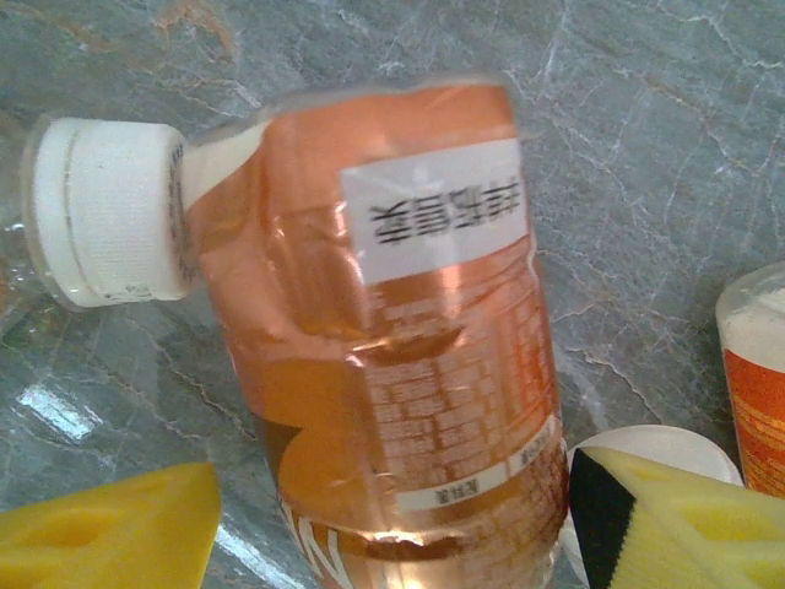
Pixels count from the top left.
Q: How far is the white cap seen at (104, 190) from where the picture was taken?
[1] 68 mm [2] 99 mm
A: 1
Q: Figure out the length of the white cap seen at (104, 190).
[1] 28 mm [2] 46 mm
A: 1
